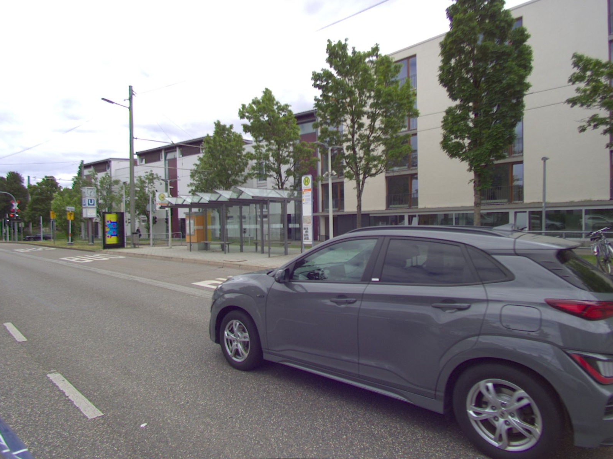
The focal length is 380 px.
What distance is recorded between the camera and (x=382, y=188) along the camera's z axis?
2878 centimetres

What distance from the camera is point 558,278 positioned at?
277 centimetres

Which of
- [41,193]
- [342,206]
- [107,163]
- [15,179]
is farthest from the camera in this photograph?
[15,179]

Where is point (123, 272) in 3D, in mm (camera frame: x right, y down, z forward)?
(-6575, 1523, 13528)

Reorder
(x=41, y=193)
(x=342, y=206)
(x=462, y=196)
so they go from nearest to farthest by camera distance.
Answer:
1. (x=462, y=196)
2. (x=342, y=206)
3. (x=41, y=193)

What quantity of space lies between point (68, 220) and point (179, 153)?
16.6m

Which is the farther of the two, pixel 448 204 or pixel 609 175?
pixel 448 204

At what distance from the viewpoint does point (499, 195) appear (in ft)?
84.9

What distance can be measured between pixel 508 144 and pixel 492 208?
572 cm

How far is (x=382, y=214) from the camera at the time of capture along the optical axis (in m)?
27.4

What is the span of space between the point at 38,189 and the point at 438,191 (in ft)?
202

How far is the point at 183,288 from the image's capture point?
9999 mm

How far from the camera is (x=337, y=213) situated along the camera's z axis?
3006 centimetres

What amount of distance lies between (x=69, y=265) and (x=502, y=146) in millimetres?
19853

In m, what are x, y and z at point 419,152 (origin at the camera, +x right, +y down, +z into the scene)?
(7.81, -5.22, 26.75)

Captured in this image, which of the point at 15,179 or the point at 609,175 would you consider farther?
the point at 15,179

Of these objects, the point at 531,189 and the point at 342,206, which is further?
the point at 342,206

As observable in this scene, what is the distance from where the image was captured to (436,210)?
967 inches

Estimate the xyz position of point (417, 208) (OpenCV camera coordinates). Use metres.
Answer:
(7.78, -1.44, 27.15)

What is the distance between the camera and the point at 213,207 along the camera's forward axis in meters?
20.1

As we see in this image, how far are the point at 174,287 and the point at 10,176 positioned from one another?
79182 millimetres

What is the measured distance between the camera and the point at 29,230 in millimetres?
71118

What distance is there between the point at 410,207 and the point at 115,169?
43.3m
